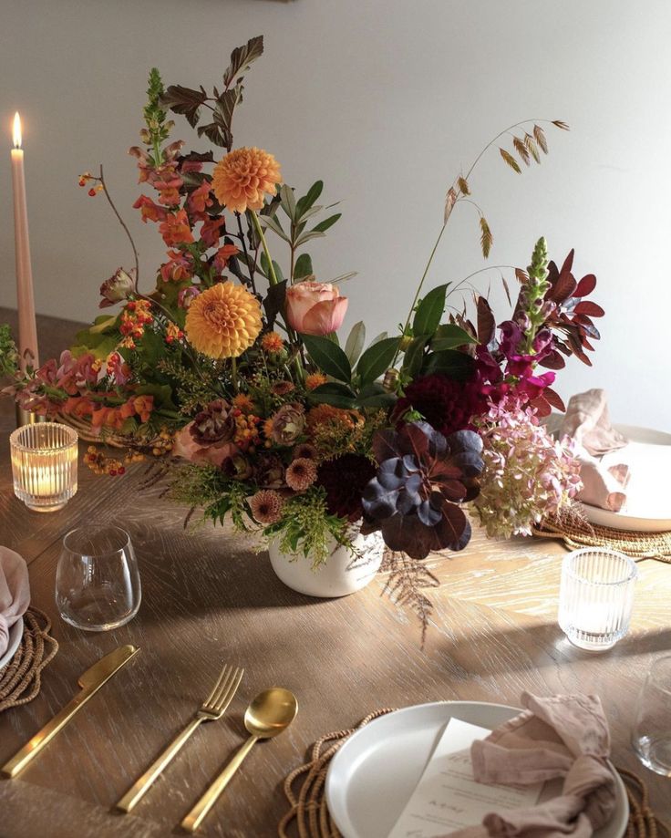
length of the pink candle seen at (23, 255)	30 centimeters
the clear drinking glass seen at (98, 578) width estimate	8 centimeters
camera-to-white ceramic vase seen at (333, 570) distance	152 centimeters
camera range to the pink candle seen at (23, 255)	171 centimeters
